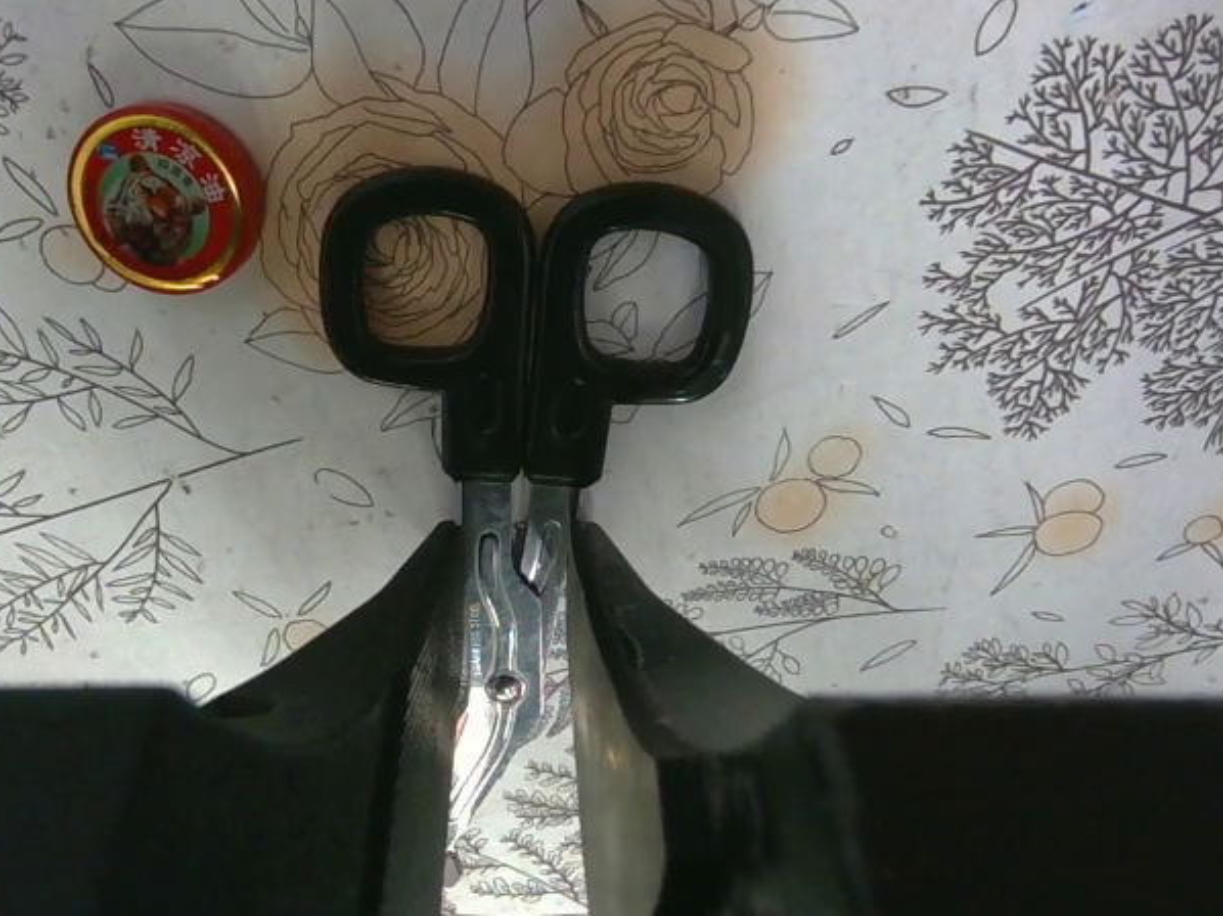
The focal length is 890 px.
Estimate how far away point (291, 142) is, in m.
0.123
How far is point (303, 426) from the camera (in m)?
0.143
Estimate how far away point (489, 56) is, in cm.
11.8
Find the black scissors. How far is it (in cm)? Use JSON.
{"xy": [528, 385], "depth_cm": 13.5}
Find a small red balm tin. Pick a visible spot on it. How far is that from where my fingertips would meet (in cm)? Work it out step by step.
Where the fingertips would meet: at (517, 544), depth ≈ 14.9 cm
Small red balm tin: at (166, 191), depth ≈ 12.0 cm
Ahead = object depth - fingertip depth = 12.0 - 14.9 = -2.9 cm
Right of the fingertips ≈ -4.8 cm
Down from the fingertips ≈ -5.2 cm
Total distance = sqrt(ahead^2 + right^2 + down^2) = sqrt((-2.9)^2 + (-4.8)^2 + (-5.2)^2) = 7.6 cm
